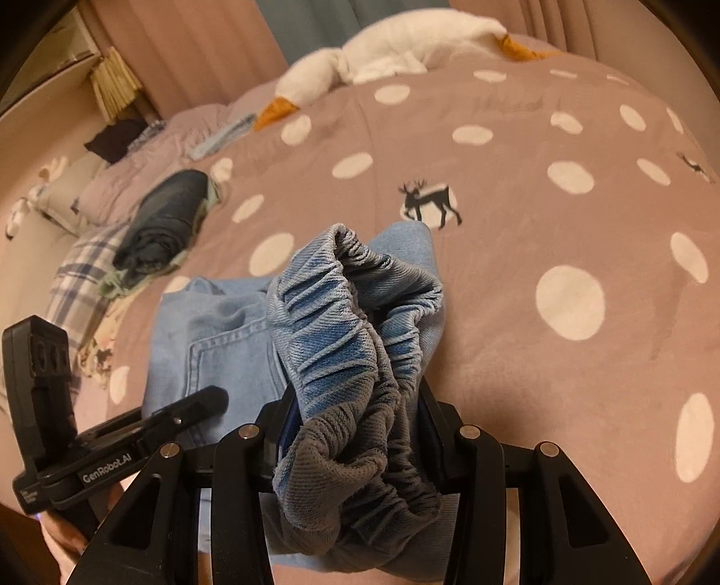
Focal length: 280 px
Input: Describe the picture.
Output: A black gripper holds the gathered waist of a blue denim garment over a bed with a pinkish-brown, white-spotted cover, with other folded clothes and a white plush toy with orange parts lying further back.
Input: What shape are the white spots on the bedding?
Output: Round to oval
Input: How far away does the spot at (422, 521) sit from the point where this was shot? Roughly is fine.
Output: 8 centimetres
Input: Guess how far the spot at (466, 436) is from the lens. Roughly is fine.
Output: 7 centimetres
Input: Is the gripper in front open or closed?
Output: Partly closed, around the fabric
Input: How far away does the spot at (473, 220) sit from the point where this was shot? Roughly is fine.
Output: 26 centimetres
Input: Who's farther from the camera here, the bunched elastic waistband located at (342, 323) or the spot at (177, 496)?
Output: the bunched elastic waistband located at (342, 323)
